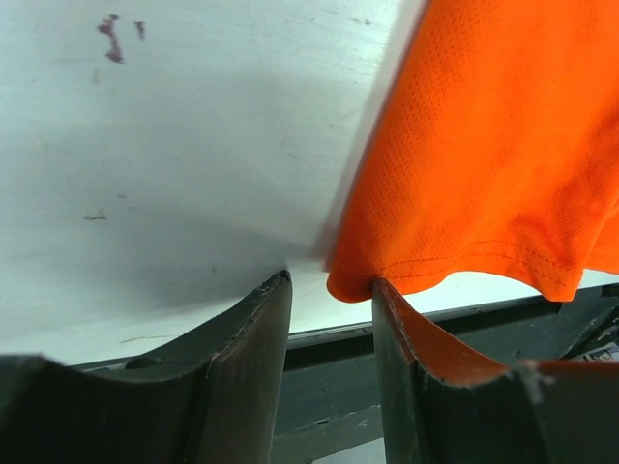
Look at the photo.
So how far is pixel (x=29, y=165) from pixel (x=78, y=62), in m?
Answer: Somewhere around 0.026 m.
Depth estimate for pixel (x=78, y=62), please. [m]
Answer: 0.084 m.
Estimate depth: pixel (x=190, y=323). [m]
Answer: I'd say 0.149 m.
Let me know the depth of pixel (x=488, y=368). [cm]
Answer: Depth: 6.8 cm.
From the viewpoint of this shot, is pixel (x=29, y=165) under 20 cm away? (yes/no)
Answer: yes
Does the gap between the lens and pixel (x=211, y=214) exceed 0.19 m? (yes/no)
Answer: no
